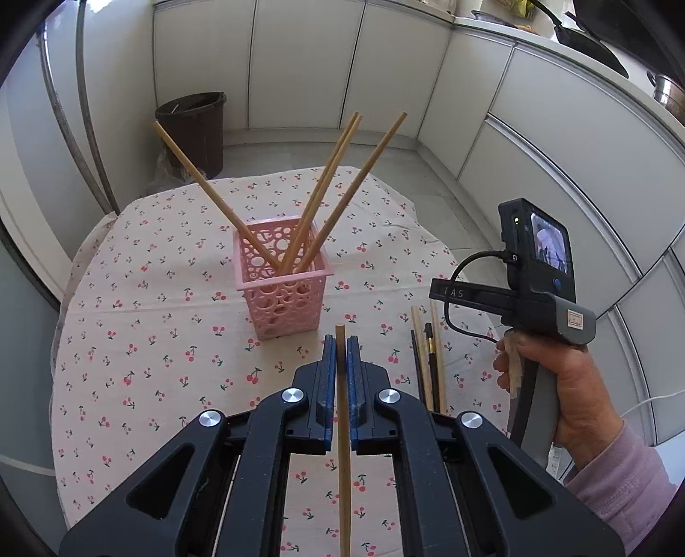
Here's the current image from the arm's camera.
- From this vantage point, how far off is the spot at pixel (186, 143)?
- I'd estimate 66.3 centimetres.
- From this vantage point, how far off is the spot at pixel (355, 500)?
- I'd estimate 18.2 centimetres.
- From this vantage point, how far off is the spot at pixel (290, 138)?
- I'd estimate 104.1 centimetres.
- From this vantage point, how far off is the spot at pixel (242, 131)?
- I'd estimate 94.4 centimetres.
